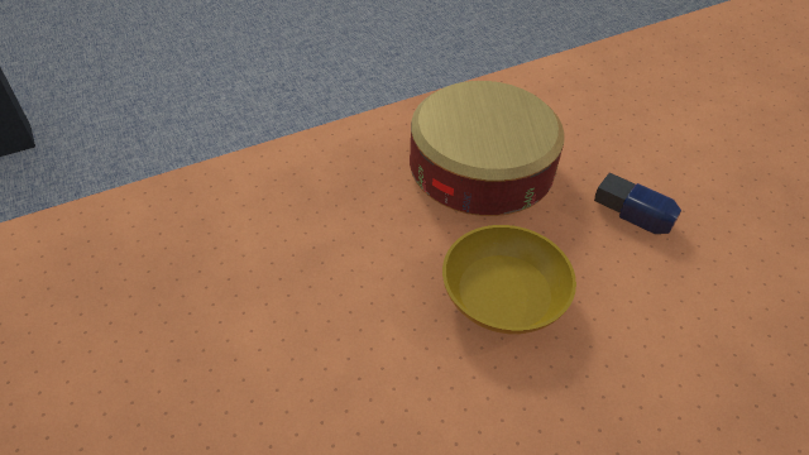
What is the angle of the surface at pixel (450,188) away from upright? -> 0 degrees
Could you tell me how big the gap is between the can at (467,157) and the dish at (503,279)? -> 2 cm
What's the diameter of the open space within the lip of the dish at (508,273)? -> 6 cm
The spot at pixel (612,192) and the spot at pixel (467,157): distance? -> 8 cm
